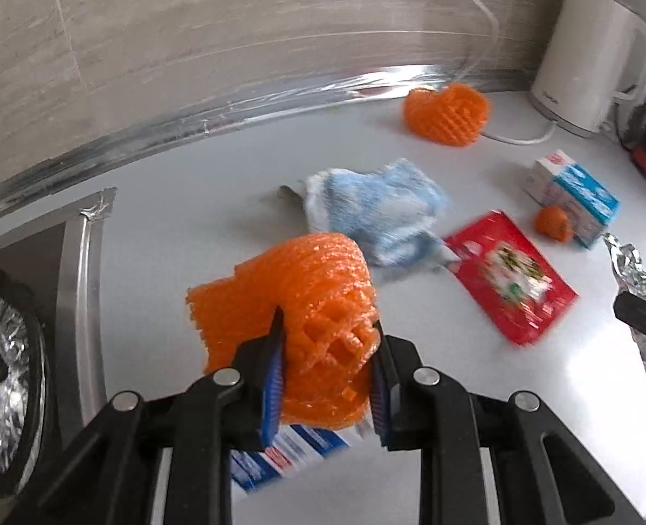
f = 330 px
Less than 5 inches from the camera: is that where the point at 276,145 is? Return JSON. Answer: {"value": false}
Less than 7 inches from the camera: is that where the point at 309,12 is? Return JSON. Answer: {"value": false}
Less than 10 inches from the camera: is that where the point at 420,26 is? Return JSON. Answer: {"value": false}
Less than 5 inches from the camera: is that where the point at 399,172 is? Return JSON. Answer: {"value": false}
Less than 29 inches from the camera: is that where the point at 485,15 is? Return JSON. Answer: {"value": true}
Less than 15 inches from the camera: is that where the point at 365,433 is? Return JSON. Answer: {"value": true}
